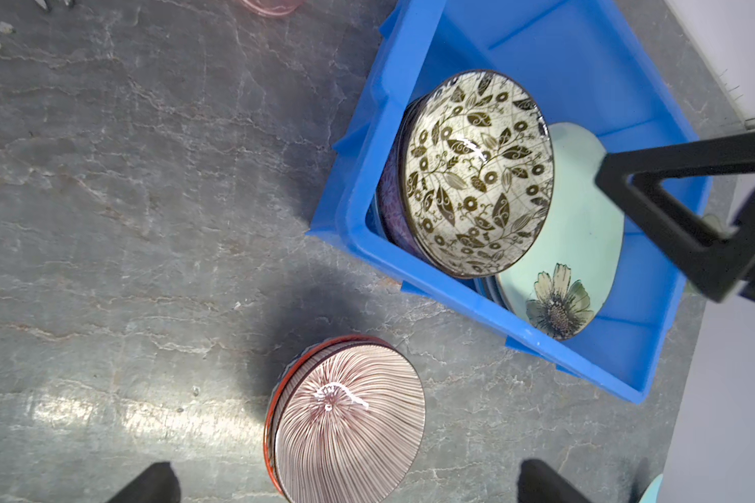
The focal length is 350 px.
The orange-rimmed bowl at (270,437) sits 21.4 centimetres from the camera.
Relative to my fingers, the orange-rimmed bowl is on my left.
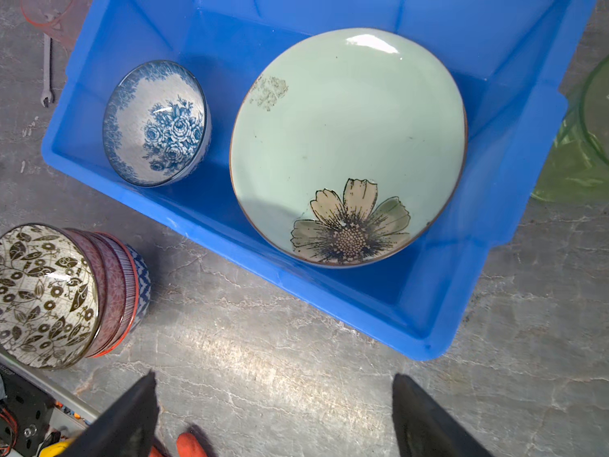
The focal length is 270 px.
The mint plate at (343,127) sits 25.1 centimetres from the camera.
Relative to my fingers, the blue bowl at (157,122) is on my left.
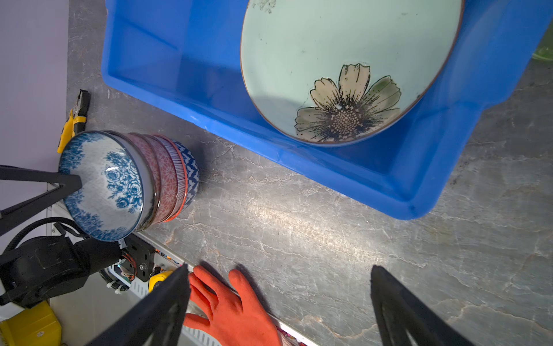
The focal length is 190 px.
The mint green flower plate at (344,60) sits 19.3 centimetres from the camera.
Relative to my fingers, the mint green flower plate is on my right.
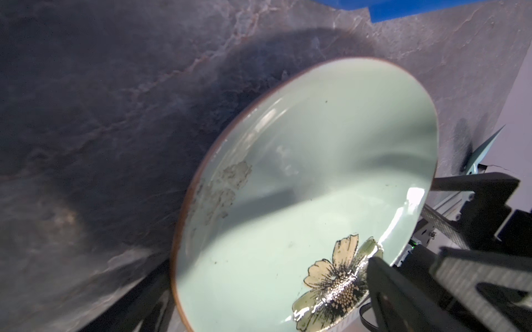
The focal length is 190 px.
The plate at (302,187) sits 11.5 centimetres from the camera.
Relative to my fingers, the plate is on my right.
